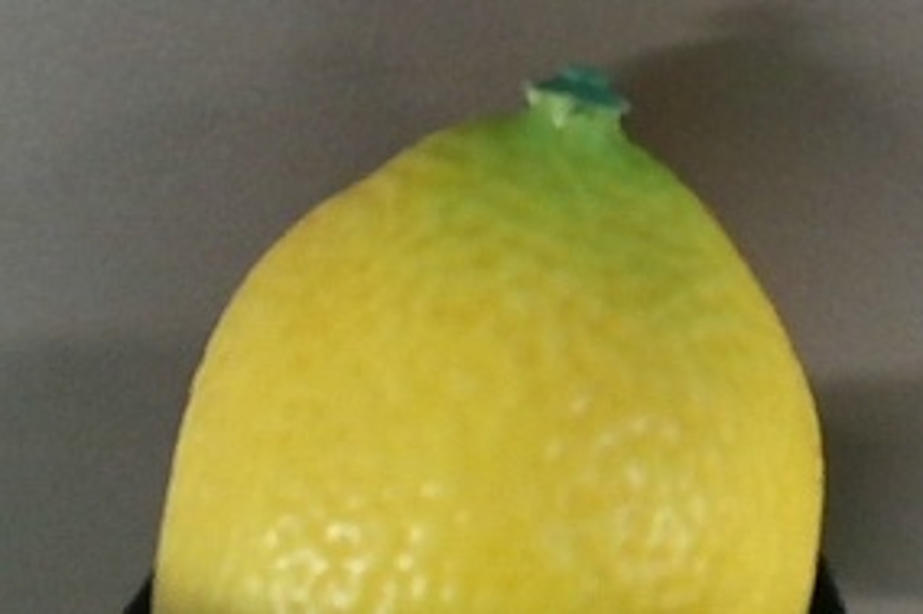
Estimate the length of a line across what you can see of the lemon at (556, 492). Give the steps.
Real span ≈ 6.1 cm
Endpoints: (167, 492), (820, 492)
Span in the image = 820 - 167 = 653 px
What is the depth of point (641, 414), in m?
0.106
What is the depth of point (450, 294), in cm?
10.8
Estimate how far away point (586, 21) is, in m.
0.139
